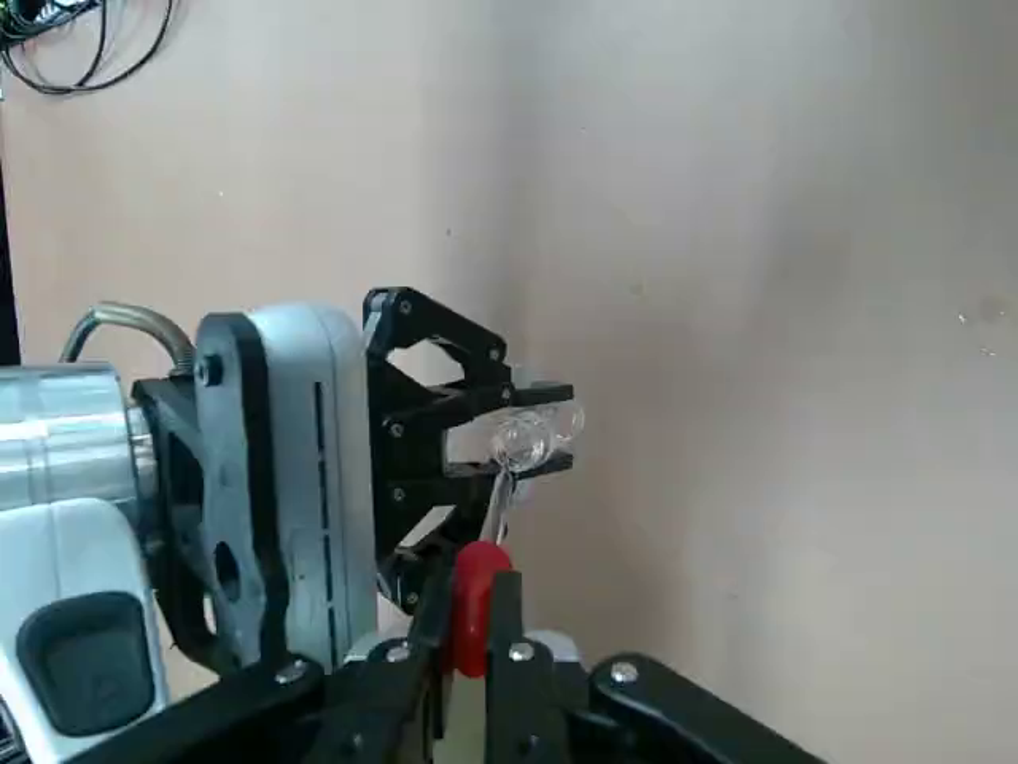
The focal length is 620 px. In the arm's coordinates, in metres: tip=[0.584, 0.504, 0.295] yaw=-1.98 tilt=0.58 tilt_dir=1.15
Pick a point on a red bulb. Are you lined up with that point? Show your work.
Red bulb: at (473, 592)
Going straight down, the gripper lands at: (746, 427)
Offset right in the picture: about 0.007 m, ignoring height (the point only appears left of the landing spot because of the viewpoint)
Offset up in the picture: about 0.007 m, ignoring height (the point only appears below the landing spot because of the viewpoint)
Picture right, in the arm's axes = (cos(yaw), sin(yaw)) = (cos(-1.98), sin(-1.98)) = (-0.398, -0.917)
Picture up, in the arm's axes = (-sin(yaw), cos(yaw)) = (0.917, -0.398)
Move = offset right * picture right + offset up * picture up = 0.007 * (-0.398, -0.917) + 0.007 * (0.917, -0.398) = (0.004, -0.009) m
Target = tip + move = (0.584, 0.504) + (0.004, -0.009) = (0.588, 0.495) m
Length of the move = sqrt(0.004^2 + (-0.009)^2) = 0.010 m
Lined up (within 0.02 m)? 0.010 < 0.02, so yes
